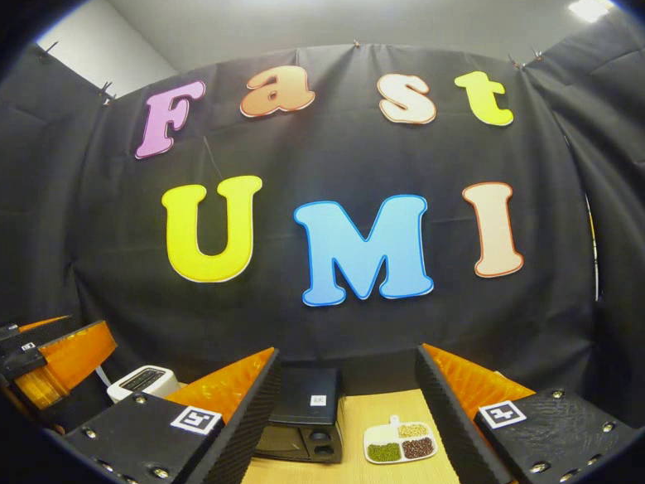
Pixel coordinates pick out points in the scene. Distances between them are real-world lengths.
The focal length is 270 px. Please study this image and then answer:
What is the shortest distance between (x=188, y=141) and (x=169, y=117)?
136mm

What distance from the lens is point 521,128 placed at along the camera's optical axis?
54.8cm

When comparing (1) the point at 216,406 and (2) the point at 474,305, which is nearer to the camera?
(1) the point at 216,406

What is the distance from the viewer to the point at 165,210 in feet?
2.130

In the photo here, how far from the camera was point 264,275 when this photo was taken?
63.5cm

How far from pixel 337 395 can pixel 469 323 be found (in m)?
0.401

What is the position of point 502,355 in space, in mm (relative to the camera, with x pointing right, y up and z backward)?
(518, -380, -575)

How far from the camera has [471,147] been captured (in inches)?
22.64

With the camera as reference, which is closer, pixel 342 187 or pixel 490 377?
pixel 490 377

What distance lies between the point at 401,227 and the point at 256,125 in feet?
1.583

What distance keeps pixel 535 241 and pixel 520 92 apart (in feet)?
1.881

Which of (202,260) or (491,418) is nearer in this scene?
(491,418)

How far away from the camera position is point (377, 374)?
2.037 ft

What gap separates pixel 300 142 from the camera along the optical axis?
619 mm

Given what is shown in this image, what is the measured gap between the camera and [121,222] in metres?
0.652

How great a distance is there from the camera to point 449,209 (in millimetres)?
586

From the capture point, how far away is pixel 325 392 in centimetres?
43.4

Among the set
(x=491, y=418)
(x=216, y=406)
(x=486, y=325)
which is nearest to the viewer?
(x=491, y=418)

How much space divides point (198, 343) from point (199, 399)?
0.710 m

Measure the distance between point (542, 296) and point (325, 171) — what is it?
0.718 meters

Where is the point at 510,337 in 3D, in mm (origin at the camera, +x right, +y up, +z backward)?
(531, -315, -569)

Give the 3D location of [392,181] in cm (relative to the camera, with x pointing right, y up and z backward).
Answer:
(16.4, 16.5, -59.9)

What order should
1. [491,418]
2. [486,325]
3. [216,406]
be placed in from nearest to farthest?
[491,418], [216,406], [486,325]
